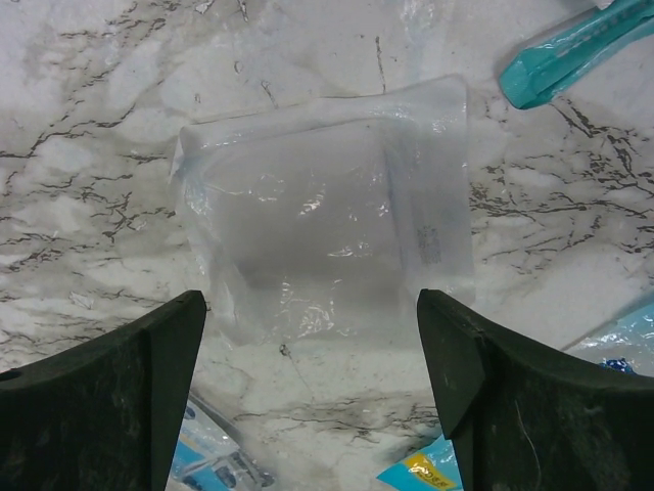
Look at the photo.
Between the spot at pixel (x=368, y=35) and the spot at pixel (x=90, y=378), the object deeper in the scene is the spot at pixel (x=368, y=35).
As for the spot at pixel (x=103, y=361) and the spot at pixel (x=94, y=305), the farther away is the spot at pixel (x=94, y=305).
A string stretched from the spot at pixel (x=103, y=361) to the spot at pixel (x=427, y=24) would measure 128 millimetres.
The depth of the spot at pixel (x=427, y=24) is 125 millimetres.
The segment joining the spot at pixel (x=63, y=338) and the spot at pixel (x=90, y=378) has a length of 155 millimetres.
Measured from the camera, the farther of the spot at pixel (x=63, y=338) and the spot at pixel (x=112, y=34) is the spot at pixel (x=63, y=338).
